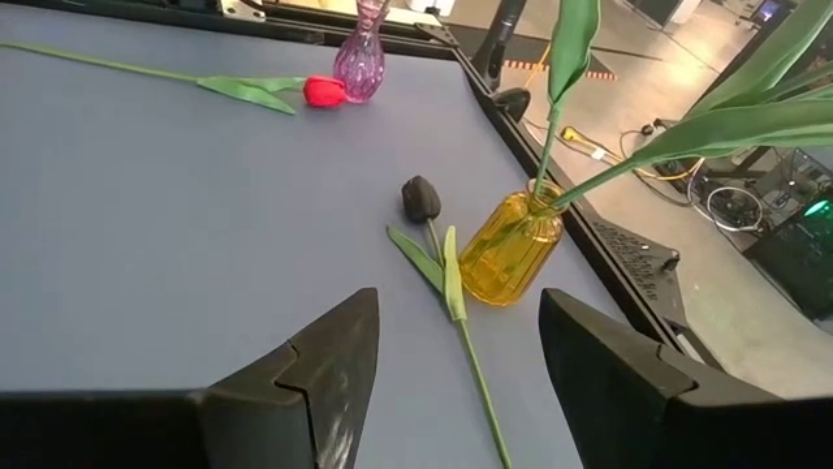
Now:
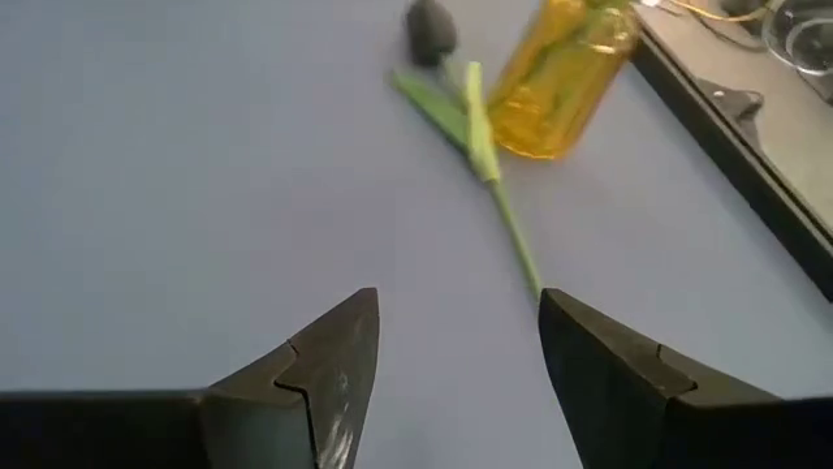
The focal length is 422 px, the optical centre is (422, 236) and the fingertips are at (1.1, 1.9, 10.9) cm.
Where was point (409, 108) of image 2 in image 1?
[399, 256]
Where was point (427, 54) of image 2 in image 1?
[417, 217]
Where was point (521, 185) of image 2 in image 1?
[482, 326]
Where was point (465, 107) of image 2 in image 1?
[442, 261]
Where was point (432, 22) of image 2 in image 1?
[424, 196]
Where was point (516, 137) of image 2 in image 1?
[479, 287]
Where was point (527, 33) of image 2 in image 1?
[491, 217]
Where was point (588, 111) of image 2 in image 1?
[531, 275]
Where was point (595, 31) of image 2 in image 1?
[534, 228]
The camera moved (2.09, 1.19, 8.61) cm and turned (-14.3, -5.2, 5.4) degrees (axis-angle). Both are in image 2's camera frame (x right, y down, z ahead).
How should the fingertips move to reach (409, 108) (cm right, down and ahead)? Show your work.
Same point in image 1: (399, 256)
Lens distortion: small
With the camera's turn undone = (399, 256) rotated by (14.3, 5.2, -5.4) degrees = (434, 150)
Shift in y = 150 - 108 = 42 px
Pixels from centre = 150 - 236 = -86 px
Depth = (focal length * move down - pixels from centre * move ahead) / shift = (422 * 1.19 - (-86) * 8.61) / 42 = (502.18 - (-740.46)) / 42 = 1242.64 / 42 = 29.6 cm
Right of the camera = (x - centre x) * depth / focal length = (409 - 422) * 29.6 / 422 = -0.9 cm
Down from the camera = (y - centre y) * depth / focal length = (108 - 236) * 29.6 / 422 = -9.0 cm
Offset = (right, down, depth) - fingertips = (-0.9, -9.0, 29.6) - (1.1, 1.9, 10.9) = (-2.0, -10.9, 18.7) cm
Between the fingers? no
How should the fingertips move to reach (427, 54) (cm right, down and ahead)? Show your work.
Same point in image 1: (417, 217)
Lens distortion: small
With the camera's turn undone = (417, 217) rotated by (14.3, 5.2, -5.4) degrees = (449, 107)
Shift in y = 107 - 54 = 53 px
Pixels from centre = 107 - 236 = -129 px
Depth = (focal length * move down - pixels from centre * move ahead) / shift = (422 * 1.19 - (-129) * 8.61) / 53 = (502.18 - (-1110.69)) / 53 = 1612.87 / 53 = 30.4 cm
Right of the camera = (x - centre x) * depth / focal length = (427 - 422) * 30.4 / 422 = 0.4 cm
Down from the camera = (y - centre y) * depth / focal length = (54 - 236) * 30.4 / 422 = -13.1 cm
Offset = (right, down, depth) - fingertips = (0.4, -13.1, 30.4) - (1.1, 1.9, 10.9) = (-0.7, -15.0, 19.5) cm
Between the fingers? no
